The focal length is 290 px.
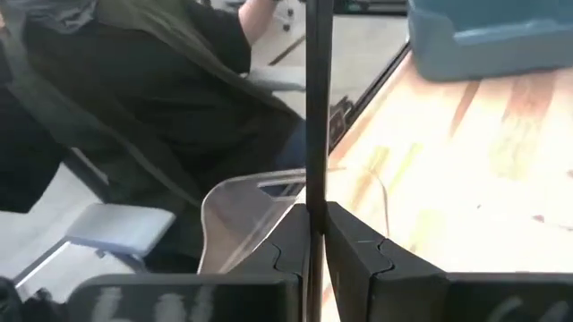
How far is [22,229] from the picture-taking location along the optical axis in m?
1.816

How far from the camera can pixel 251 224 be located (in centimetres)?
35.5

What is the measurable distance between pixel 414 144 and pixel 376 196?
0.105m

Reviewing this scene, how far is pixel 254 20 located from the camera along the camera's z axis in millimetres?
723

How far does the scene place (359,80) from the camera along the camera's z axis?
556 millimetres

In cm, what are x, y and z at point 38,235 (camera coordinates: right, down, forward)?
(-151.6, 44.5, 174.6)

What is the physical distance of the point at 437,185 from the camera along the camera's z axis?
35.7 cm

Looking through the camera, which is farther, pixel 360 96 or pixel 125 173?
pixel 125 173

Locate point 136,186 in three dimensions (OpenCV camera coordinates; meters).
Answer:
(-0.331, 0.052, 0.633)

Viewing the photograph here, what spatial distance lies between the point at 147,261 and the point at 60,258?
4.521 ft

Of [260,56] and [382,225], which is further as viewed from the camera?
[260,56]

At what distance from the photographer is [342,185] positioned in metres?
0.392

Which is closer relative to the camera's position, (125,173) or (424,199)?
(424,199)

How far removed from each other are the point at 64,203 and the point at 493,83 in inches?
91.65

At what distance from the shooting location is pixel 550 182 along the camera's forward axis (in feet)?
1.066

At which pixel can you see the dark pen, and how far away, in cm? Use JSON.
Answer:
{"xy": [314, 134], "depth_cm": 9.1}

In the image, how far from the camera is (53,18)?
1.672ft

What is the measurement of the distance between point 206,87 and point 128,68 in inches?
6.41
